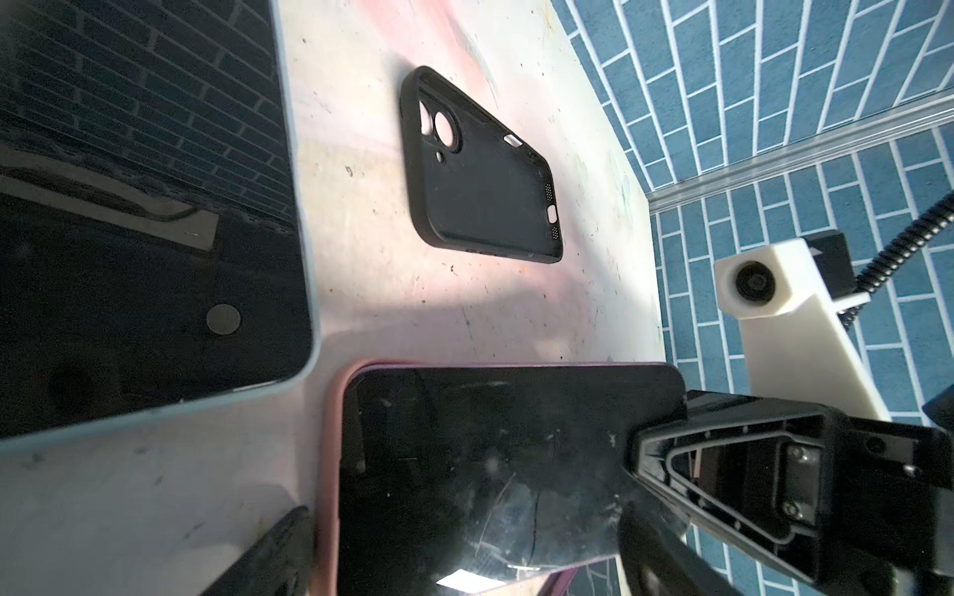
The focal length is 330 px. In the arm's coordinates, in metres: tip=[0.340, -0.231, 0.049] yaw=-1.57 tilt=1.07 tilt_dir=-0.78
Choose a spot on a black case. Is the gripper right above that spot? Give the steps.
Black case: pixel (482, 195)
Where the gripper would land: (424, 510)
Offset right in the picture ≈ 0.060 m
Offset up in the picture ≈ 0.137 m
Picture right, in the arm's axes = (cos(yaw), sin(yaw)) = (cos(-1.57), sin(-1.57)) = (0.001, -1.000)
Picture up, in the arm's axes = (-sin(yaw), cos(yaw)) = (1.000, 0.001)
Move = offset right · picture right + offset up · picture up = 0.060 · (0.001, -1.000) + 0.137 · (1.000, 0.001) = (0.137, -0.060) m
Target = tip + move = (0.340, -0.231) + (0.137, -0.060) = (0.477, -0.291) m
Length of the move = √(0.137² + (-0.060)²) = 0.150 m
Lined up (within 0.02 m)? 0.150 ≥ 0.02, so no
